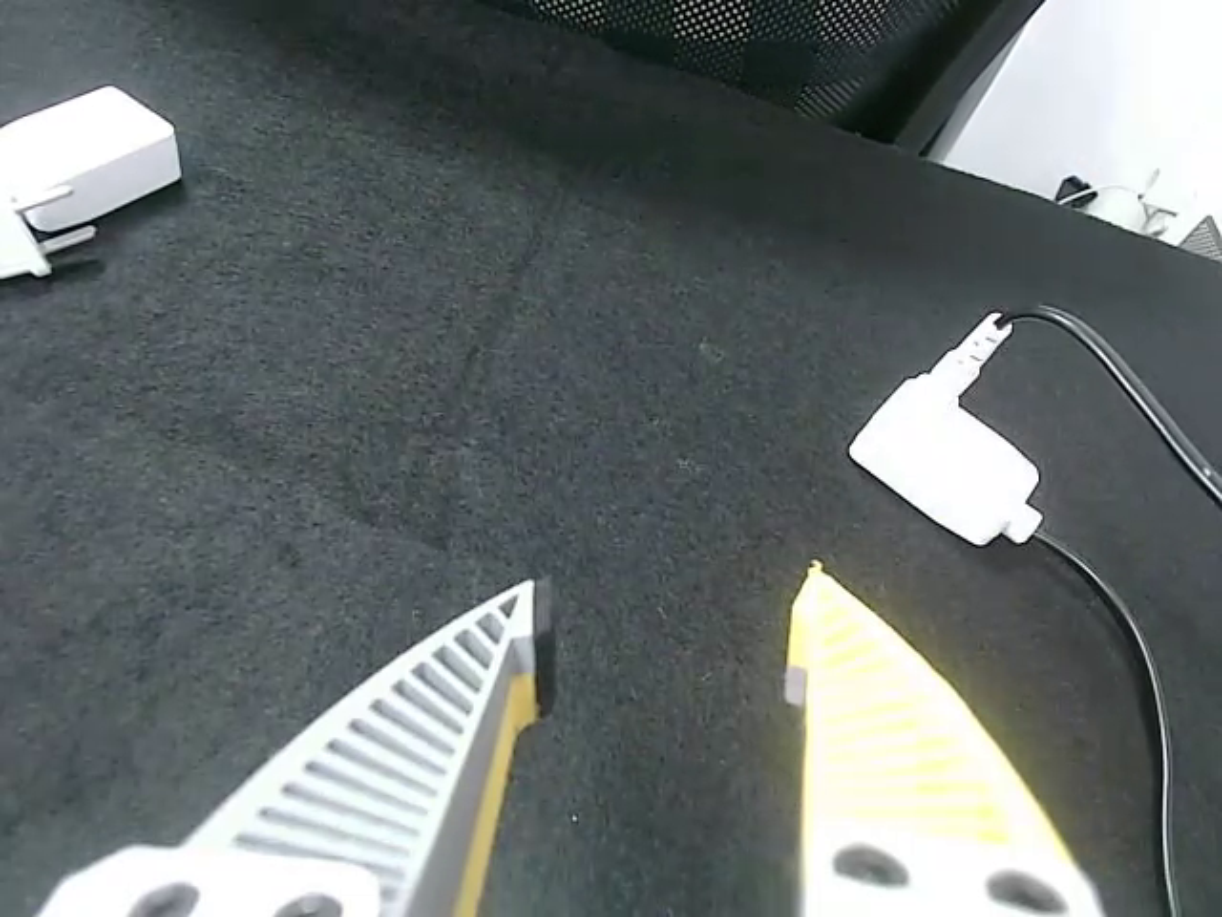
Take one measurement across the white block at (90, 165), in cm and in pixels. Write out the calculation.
Real size ~ 3.3 cm
Opposite edges: (67, 102), (108, 213)
Size in the image = sqrt((108 - 67)**2 + (213 - 102)**2) = 118 px
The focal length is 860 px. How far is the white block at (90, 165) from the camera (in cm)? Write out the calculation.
Depth = focal length * real size / size in the image = 860 * 3.3 / 118 = 24.1 cm
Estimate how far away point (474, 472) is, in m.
0.226
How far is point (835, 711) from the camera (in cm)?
10.6
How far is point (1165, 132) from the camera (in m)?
1.259
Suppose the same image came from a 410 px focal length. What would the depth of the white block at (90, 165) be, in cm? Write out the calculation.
Depth = focal length * real size / size in the image = 410 * 3.3 / 118 = 11.5 cm
